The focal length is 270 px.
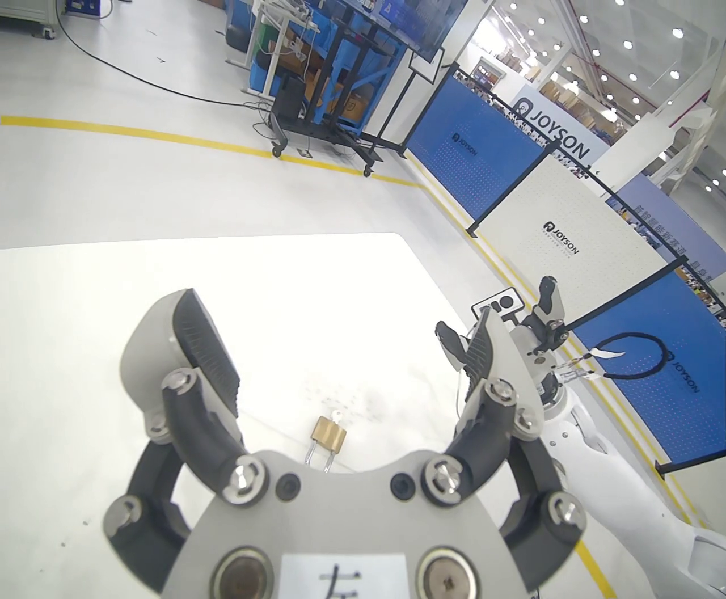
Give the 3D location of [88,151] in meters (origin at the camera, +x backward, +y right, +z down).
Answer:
(-1.280, -1.352, -0.760)

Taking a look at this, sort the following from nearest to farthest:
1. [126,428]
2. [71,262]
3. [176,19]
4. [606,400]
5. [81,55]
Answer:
[126,428] < [71,262] < [81,55] < [606,400] < [176,19]

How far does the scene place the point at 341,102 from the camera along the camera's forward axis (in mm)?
2429

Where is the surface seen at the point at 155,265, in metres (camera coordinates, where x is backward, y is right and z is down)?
(-0.399, -0.299, -0.052)

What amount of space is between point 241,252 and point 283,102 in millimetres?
2134

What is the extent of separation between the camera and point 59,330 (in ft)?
0.970

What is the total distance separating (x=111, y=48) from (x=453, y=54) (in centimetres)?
324.1

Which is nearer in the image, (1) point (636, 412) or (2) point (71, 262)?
(2) point (71, 262)

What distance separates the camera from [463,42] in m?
2.763

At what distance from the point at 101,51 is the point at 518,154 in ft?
11.822

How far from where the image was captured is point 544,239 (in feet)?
8.242

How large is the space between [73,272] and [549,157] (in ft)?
10.432

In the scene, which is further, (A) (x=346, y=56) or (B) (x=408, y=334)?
(A) (x=346, y=56)

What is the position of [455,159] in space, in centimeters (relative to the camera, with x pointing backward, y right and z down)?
(-291.5, 111.0, -152.9)

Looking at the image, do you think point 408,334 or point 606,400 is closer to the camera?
point 408,334

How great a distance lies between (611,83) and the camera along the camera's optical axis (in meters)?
4.468

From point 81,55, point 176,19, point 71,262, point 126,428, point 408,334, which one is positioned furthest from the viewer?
point 176,19

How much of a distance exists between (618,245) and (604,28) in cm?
488.0

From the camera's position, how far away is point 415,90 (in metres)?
2.896

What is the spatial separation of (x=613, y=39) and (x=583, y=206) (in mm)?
4657

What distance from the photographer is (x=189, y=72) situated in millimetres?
2238

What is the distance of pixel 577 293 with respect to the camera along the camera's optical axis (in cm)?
241.7

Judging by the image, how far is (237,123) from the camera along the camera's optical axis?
2.128 metres
